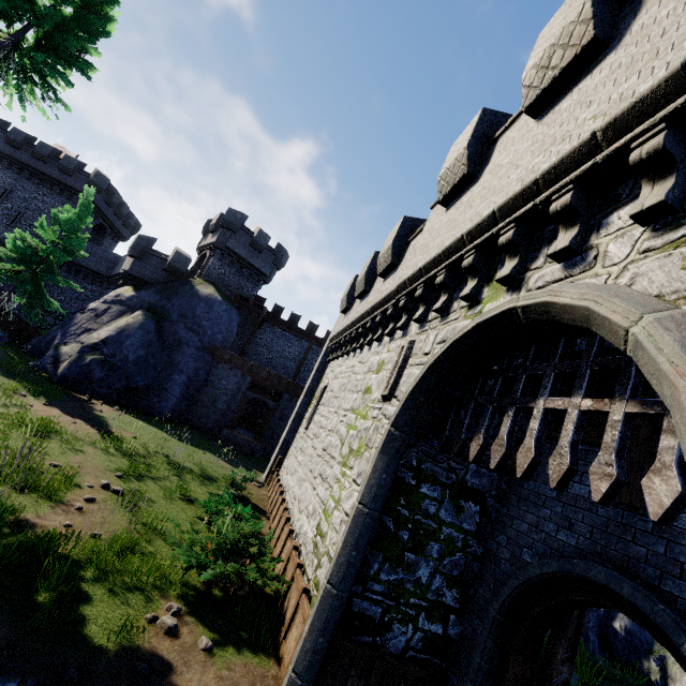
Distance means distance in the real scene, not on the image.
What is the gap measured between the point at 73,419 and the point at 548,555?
17.1 meters

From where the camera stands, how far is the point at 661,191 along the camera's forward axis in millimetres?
3199

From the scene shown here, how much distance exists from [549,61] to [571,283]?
4225 millimetres

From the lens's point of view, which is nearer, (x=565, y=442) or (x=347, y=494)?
(x=565, y=442)

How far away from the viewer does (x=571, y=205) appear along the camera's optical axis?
13.7 ft

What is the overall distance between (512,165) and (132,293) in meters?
26.5

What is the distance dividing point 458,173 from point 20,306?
135 ft

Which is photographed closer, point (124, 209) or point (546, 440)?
point (546, 440)

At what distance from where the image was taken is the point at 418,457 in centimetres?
652

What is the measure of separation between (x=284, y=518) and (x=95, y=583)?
567cm

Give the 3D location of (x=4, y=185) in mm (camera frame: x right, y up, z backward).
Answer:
(-33029, 15337, -33500)

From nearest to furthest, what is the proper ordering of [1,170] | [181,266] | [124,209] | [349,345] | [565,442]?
[565,442], [349,345], [181,266], [1,170], [124,209]

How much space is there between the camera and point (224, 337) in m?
26.7

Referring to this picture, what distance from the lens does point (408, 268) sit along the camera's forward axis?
958cm

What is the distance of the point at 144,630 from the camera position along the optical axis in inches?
209

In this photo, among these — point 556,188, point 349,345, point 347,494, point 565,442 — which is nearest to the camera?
point 565,442

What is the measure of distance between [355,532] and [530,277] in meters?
4.96

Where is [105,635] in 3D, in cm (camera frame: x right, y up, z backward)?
(-356, -438, -514)

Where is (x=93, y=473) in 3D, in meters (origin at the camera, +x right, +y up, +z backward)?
(-7.50, -3.92, -10.33)

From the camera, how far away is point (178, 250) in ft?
89.1

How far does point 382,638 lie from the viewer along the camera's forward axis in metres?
5.94

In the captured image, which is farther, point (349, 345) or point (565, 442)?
point (349, 345)

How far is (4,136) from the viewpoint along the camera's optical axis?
33.7m
